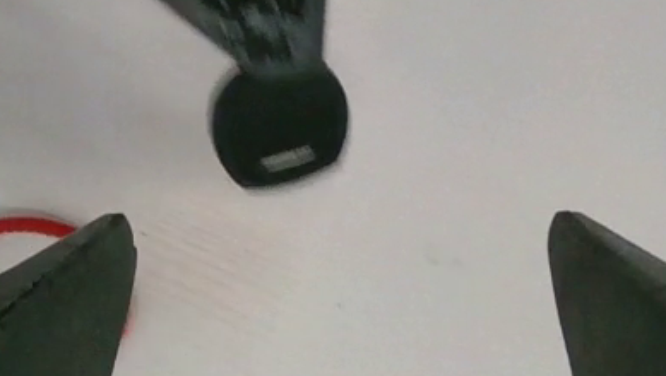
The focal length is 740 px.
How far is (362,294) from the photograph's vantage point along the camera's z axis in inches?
9.26

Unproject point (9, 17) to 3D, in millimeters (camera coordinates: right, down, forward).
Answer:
(-105, -56, 239)

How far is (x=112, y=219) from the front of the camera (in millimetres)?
142

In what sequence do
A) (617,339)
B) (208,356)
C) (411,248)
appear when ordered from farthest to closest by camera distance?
(208,356) → (411,248) → (617,339)

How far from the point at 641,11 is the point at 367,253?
0.350ft

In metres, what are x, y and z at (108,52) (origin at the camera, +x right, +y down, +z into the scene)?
(-0.071, -0.044, 0.234)

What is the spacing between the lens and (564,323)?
0.139 m

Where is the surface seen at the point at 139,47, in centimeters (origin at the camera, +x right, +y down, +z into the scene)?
(-6.1, -4.5, 23.1)

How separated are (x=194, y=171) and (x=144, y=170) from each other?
1.7 cm

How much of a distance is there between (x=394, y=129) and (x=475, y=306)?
60mm

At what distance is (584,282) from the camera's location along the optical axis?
0.410ft

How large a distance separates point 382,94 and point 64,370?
0.130m

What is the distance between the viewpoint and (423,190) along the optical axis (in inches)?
8.75

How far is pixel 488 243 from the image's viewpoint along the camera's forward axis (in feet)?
0.728

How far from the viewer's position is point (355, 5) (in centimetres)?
21.2

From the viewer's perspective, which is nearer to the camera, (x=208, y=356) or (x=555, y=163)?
(x=555, y=163)

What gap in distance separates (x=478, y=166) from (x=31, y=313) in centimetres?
14.4

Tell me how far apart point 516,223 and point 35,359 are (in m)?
0.150

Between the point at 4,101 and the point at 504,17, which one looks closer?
the point at 504,17

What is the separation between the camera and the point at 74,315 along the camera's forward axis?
0.116 m

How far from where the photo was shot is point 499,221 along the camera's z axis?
21.9 cm

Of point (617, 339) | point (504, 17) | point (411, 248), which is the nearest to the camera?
point (617, 339)

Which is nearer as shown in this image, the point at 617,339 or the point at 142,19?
the point at 617,339
